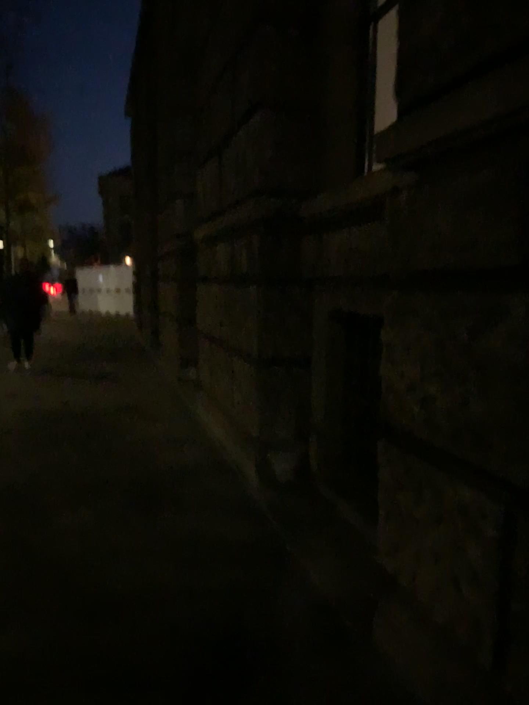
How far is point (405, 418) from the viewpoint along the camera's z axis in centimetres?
188

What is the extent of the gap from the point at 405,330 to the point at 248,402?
92.6 inches

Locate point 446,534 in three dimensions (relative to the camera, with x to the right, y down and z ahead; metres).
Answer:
(0.51, 0.53, 1.66)

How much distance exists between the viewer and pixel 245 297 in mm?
4047

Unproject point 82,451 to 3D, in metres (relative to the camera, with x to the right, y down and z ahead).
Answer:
(-1.37, 0.81, 4.48)

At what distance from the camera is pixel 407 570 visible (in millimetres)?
1889

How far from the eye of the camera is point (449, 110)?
1552 mm

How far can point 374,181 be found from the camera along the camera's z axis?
2605 millimetres

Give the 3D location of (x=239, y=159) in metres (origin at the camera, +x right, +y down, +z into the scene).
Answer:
(-0.16, -1.25, 3.98)

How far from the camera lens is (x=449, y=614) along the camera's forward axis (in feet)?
5.48

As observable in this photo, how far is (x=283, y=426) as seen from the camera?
12.2 feet

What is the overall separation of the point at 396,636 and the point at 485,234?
1336 mm

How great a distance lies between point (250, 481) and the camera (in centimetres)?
381

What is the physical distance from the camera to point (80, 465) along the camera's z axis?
4.15m
